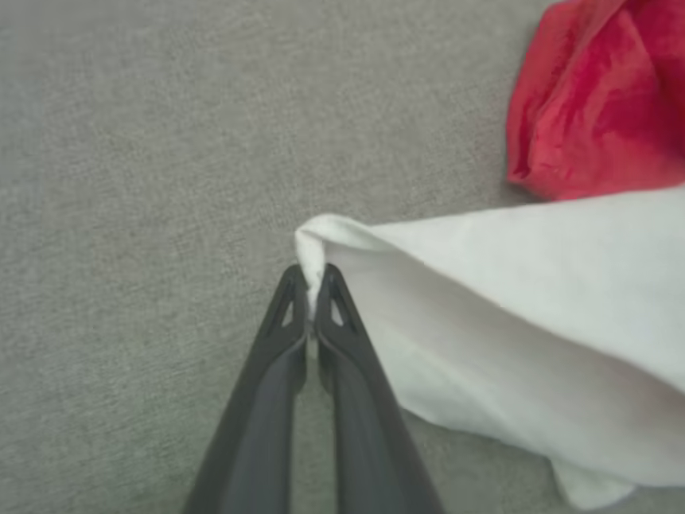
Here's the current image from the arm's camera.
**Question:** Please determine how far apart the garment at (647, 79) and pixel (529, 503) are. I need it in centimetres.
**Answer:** 14.0cm

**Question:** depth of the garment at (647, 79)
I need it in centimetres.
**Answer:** 13.4cm

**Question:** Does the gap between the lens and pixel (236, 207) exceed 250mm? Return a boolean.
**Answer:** false

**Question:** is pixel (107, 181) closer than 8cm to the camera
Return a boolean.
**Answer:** false

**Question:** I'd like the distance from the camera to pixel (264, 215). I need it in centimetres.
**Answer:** 13.7cm

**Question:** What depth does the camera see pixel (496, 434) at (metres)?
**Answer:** 0.120m

